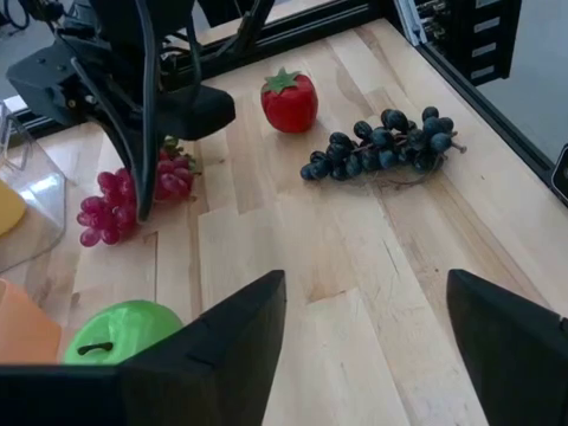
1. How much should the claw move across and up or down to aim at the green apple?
Left 143mm and down 99mm
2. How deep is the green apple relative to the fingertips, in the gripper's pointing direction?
117mm
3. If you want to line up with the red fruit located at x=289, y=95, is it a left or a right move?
Left
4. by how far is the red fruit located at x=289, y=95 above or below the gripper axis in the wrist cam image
Up 37mm
